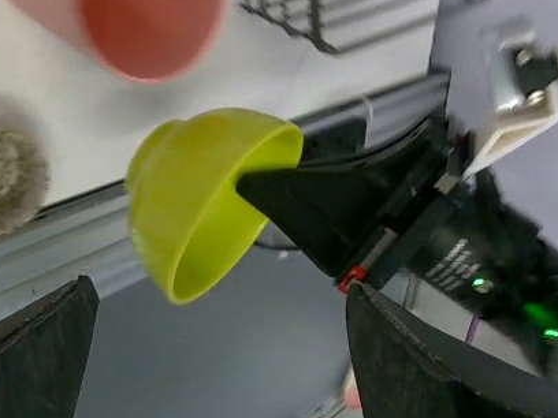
Operator: For this image, determine the depth of point [513, 403]. (Unit: centimeters)
Robot: 6.9cm
Operator: Say the depth of point [514, 265]. (Unit: centimeters)
Robot: 27.8cm
Operator: How far does point [494, 228] sit from point [115, 417], in centimeters?
Robot: 42.7cm
Operator: How far is point [115, 417] from where the picture was taken, in centimeters?
Robot: 53.2cm
